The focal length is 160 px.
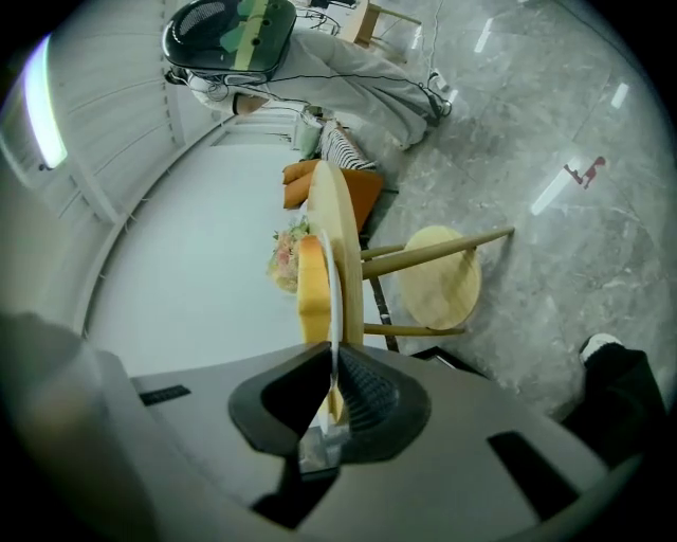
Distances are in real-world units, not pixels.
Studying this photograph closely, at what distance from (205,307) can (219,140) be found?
3.547 meters

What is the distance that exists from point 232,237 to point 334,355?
1.535m

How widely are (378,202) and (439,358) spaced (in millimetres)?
1229

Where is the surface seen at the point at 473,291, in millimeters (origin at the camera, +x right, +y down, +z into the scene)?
(392, 68, 379)

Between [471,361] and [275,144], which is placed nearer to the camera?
[471,361]

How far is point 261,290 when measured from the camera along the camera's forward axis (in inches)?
43.40

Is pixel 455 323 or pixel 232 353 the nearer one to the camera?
pixel 455 323

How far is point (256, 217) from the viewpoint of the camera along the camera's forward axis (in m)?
1.446

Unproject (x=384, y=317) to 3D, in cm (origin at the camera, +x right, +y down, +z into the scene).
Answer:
(37.2, 39.3, 122.3)

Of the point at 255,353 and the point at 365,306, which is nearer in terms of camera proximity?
the point at 255,353

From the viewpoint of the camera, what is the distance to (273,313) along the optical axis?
3.415ft

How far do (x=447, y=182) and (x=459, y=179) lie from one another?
7.2 centimetres

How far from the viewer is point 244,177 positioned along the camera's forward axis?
5.754 ft

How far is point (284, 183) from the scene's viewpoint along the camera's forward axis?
166.5cm

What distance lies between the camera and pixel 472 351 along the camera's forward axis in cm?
58.1

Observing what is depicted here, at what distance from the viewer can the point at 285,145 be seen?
8.208 ft

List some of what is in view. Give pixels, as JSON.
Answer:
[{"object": "bread", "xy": [309, 286]}]

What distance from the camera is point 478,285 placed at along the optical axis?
364 millimetres
